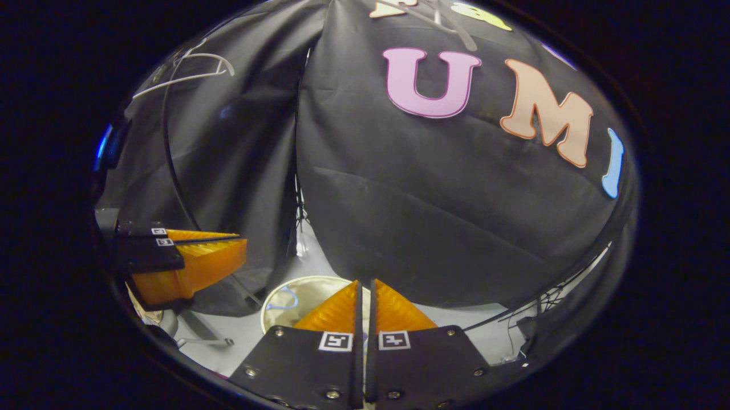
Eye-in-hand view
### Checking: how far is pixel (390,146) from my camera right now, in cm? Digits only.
51.9

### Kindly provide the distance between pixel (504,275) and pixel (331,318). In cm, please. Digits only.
75.6

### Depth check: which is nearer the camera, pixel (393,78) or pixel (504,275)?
pixel (393,78)

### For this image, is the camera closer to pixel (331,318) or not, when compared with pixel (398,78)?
Yep

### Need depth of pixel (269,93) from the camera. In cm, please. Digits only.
43.0

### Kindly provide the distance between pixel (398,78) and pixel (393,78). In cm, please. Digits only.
1.6

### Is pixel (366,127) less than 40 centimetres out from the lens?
Nope

